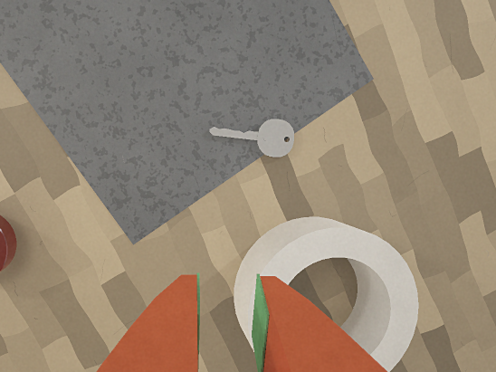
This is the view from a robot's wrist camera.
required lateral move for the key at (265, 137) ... right
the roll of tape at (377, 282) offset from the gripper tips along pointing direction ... 167mm
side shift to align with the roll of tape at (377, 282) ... right by 114mm
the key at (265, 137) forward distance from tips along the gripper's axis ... 218mm
